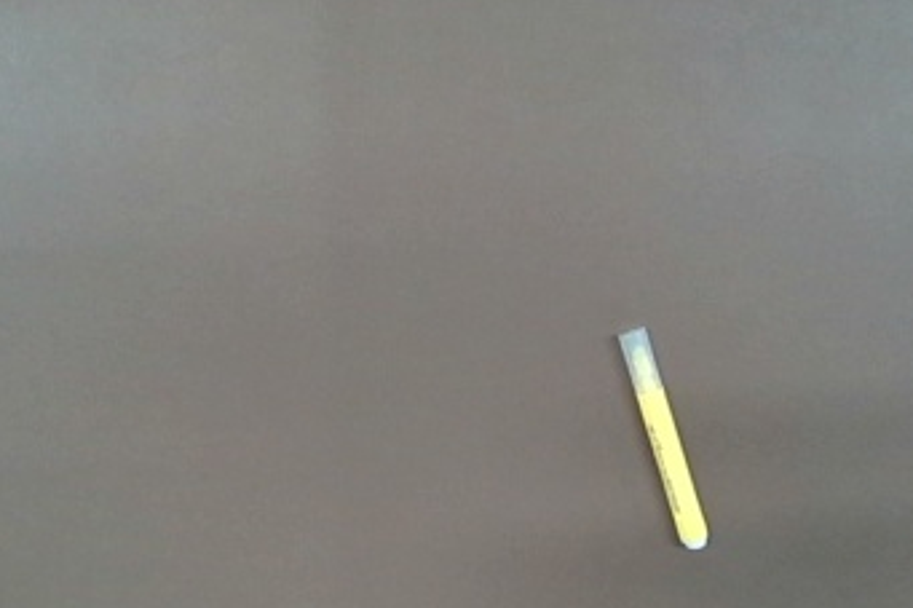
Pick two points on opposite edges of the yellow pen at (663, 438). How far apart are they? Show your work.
Real size ≈ 13.5 cm
Endpoints: (630, 330), (698, 547)
Apparent size = √((698 − 630)² + (547 − 330)²) = 227 px
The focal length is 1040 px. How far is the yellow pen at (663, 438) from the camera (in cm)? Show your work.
Depth = focal length × real size / apparent size = 1040 × 13.5 / 227 = 61.9 cm
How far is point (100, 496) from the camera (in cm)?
59.3
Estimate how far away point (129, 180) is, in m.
0.565
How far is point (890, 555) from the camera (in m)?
0.612
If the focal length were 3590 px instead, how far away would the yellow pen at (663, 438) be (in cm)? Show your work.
Depth = focal length × real size / apparent size = 3590 × 13.5 / 227 = 213.5 cm
